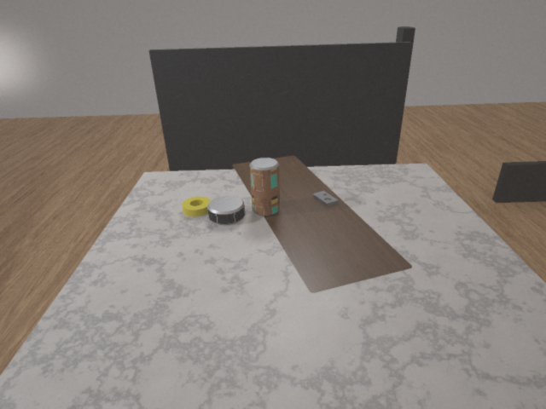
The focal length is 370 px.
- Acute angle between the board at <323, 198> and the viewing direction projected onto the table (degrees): 28
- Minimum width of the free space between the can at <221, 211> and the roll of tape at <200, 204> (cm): 0.6
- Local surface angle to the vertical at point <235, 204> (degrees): 88
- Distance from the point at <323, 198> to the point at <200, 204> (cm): 30.4
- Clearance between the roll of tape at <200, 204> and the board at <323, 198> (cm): 25.4
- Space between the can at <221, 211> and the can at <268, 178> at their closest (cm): 1.9
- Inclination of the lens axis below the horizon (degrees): 29
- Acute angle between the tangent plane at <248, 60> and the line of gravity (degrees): 0
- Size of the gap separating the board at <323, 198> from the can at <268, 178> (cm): 10.0
